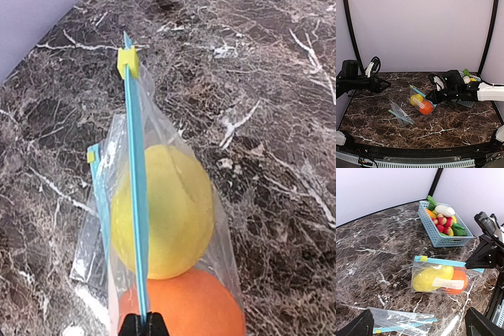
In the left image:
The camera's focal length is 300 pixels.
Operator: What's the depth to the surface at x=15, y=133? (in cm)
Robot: Approximately 45.0 cm
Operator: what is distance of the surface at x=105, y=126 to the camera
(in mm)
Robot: Approximately 383 mm
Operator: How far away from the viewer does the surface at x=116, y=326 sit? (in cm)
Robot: Approximately 26.6 cm
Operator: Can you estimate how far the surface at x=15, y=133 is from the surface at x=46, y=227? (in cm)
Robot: Approximately 19.1 cm
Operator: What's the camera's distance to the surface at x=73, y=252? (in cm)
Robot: Approximately 32.0 cm
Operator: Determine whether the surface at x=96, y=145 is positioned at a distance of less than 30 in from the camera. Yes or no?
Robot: Yes
